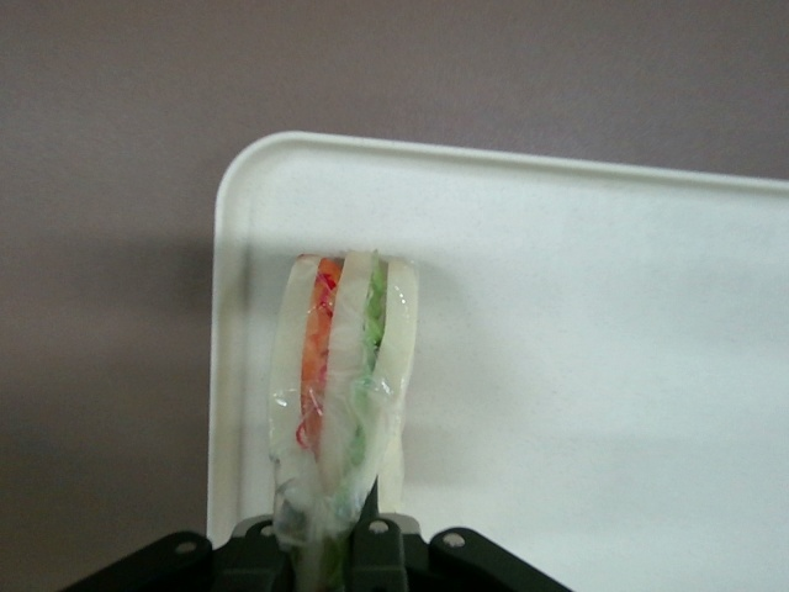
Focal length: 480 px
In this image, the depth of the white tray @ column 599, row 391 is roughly 9 inches.
